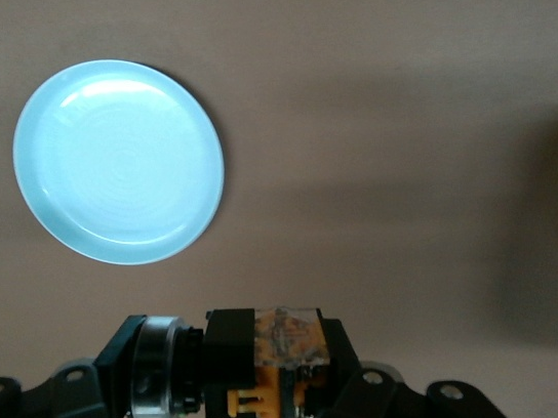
**Question:** With the gripper opened to 8 cm, will the plate fit between the fingers?
**Answer:** No.

**Question:** How far does the camera sit from the orange switch? Round it. Reply in plain English.
**Answer:** It's 13 cm away.

